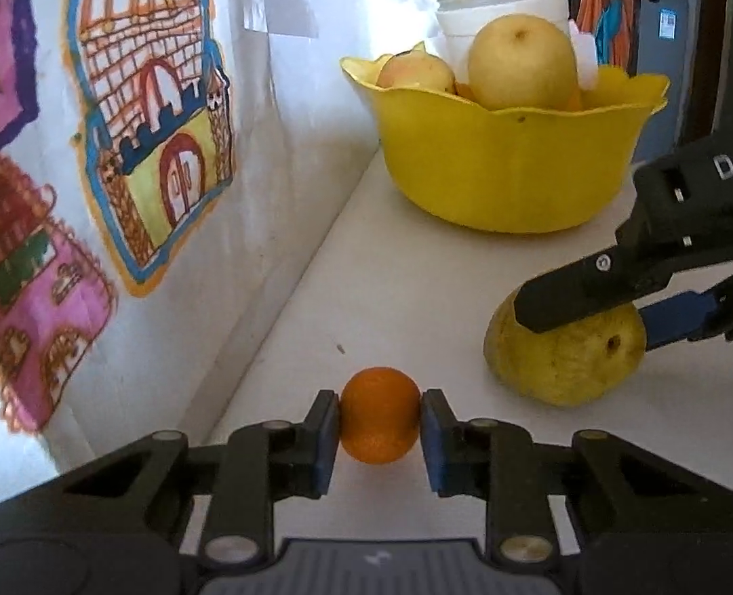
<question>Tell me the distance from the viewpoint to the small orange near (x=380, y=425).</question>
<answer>138 mm</answer>
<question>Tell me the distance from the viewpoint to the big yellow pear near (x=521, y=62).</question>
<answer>202 mm</answer>
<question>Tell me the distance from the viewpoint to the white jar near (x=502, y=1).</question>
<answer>232 mm</answer>
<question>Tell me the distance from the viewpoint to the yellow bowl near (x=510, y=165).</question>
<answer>252 mm</answer>
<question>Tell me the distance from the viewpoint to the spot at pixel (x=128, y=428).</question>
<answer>135 mm</answer>
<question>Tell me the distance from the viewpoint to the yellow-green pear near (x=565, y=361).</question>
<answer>164 mm</answer>
